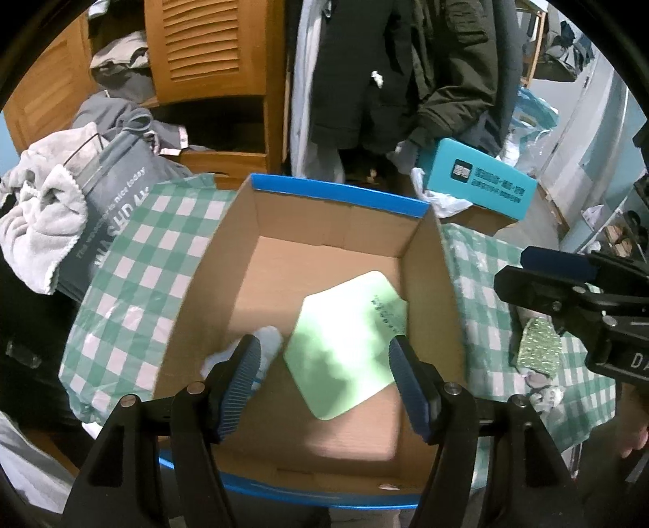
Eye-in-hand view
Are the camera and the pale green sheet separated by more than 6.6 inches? Yes
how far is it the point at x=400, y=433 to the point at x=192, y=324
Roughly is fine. 10 inches
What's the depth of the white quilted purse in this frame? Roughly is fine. No white quilted purse visible
